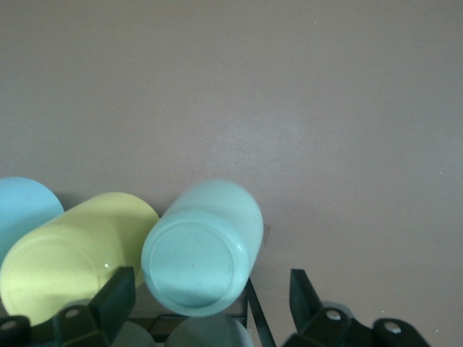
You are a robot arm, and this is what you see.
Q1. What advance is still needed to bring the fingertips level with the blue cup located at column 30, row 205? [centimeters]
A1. Moving straight along its axis, the tool tip reaches the level of the blue cup located at column 30, row 205 after 2.9 cm.

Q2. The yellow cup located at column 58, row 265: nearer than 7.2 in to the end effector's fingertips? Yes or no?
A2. yes

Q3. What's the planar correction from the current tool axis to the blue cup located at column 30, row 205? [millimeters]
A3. The sideways and vertical offset from the gripper's axis to the blue cup located at column 30, row 205 is 127 mm left and 36 mm up.

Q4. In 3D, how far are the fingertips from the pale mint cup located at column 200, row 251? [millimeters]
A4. Distance from the claw tips to the pale mint cup located at column 200, row 251 is estimated at 30 mm.

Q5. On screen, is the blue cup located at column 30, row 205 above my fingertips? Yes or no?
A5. Yes.

